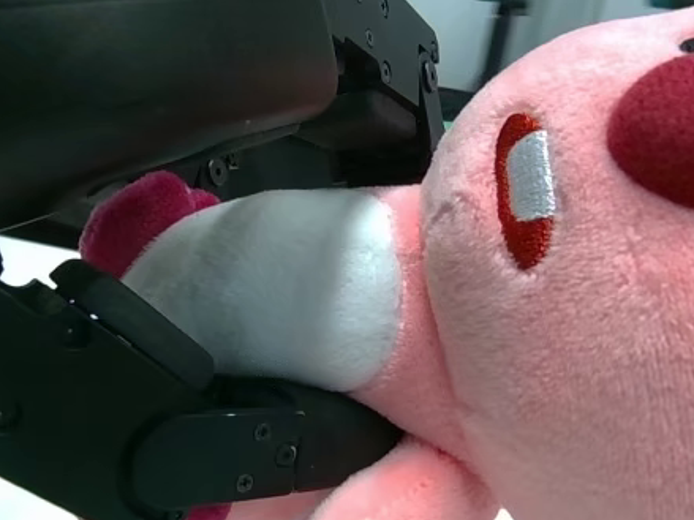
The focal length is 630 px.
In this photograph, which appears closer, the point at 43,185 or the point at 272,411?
the point at 43,185

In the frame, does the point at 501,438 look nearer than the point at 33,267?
Yes

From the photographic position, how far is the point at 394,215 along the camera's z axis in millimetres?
94

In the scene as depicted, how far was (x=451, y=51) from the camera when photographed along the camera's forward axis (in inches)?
70.86

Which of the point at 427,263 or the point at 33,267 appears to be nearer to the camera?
the point at 427,263

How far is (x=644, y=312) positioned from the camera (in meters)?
0.071

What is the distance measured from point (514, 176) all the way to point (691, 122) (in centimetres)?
2.1

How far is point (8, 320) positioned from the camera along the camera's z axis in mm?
74

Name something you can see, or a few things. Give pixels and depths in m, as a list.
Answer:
- doll (593, 304): 0.074 m

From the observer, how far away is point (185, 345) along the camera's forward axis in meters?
0.088

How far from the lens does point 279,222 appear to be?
0.098 meters

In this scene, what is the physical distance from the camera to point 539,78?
0.086 m

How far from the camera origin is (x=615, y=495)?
75mm

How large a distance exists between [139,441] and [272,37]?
0.054 metres

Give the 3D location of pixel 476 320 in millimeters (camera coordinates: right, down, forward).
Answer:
(17, 8, 83)

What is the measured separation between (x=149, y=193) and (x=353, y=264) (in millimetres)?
40

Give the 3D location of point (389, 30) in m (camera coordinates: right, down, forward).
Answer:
(0.008, -0.045, 0.125)
